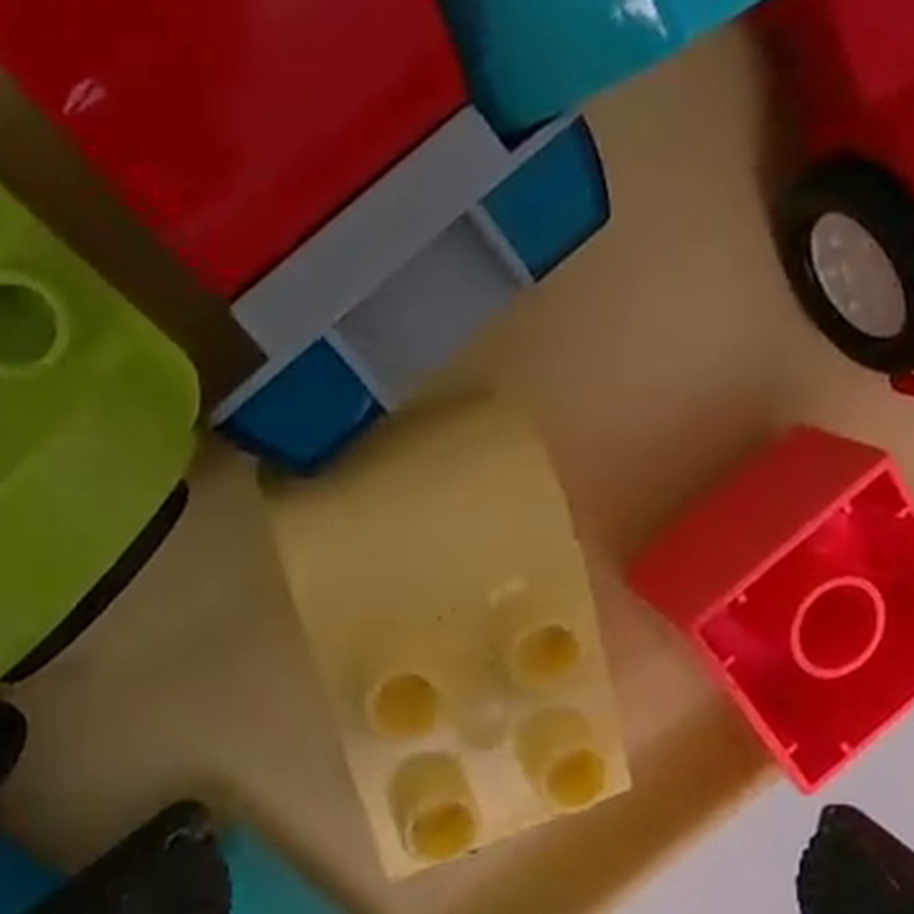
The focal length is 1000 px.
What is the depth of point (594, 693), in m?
0.12
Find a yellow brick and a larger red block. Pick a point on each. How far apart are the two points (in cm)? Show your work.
Yellow brick: at (436, 566), depth ≈ 10.8 cm
Larger red block: at (238, 44), depth ≈ 8.1 cm
Difference across the image ≈ 4.7 cm
Depth difference = 10.8 - 8.1 = 2.7 cm
Total distance = √(difference across the image² + depth difference²) = √(4.7² + 2.7²) = 5.4 cm
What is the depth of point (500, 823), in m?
0.12
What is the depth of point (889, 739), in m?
0.16
